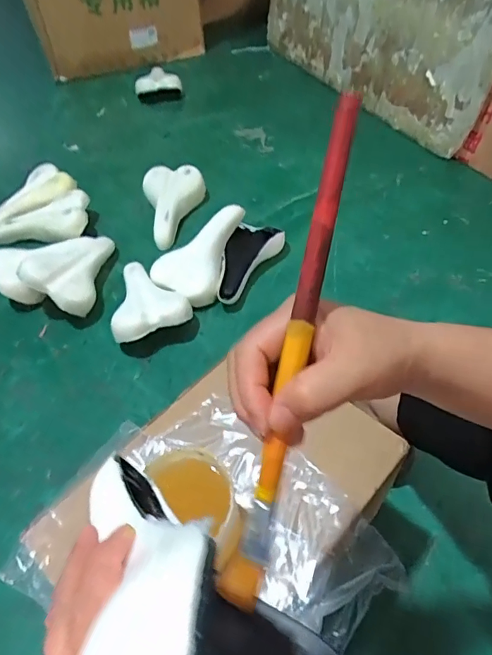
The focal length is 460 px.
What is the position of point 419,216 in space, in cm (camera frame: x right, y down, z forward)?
(43.4, -27.7, 114.3)

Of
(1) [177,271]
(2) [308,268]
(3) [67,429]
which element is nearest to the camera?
(2) [308,268]

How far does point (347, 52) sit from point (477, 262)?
0.793 m

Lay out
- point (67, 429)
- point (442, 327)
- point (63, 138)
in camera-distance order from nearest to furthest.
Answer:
point (442, 327), point (67, 429), point (63, 138)

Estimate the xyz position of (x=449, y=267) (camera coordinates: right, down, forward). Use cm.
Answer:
(46.2, -13.5, 103.9)

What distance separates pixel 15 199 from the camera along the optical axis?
1109mm

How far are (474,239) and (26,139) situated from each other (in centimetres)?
132.9

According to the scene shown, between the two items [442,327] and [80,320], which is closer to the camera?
[442,327]

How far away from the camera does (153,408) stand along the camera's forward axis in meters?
0.832

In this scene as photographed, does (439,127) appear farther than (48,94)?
No

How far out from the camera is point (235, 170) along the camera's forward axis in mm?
1339

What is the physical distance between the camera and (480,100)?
4.080 feet

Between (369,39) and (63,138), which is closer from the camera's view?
(369,39)

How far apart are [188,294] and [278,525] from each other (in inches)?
23.45

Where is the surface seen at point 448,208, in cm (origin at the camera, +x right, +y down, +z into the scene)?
(51.5, -30.2, 116.4)

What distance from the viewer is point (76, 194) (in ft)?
3.668

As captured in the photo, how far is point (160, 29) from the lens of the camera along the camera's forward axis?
1540 millimetres

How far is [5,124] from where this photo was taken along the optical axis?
1.454 m

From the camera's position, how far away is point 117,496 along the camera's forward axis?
28.9 centimetres

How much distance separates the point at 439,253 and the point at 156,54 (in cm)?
123.2

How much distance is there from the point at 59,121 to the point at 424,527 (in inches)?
58.54

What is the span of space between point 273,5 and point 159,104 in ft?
1.708

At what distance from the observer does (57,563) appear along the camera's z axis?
1.362 feet
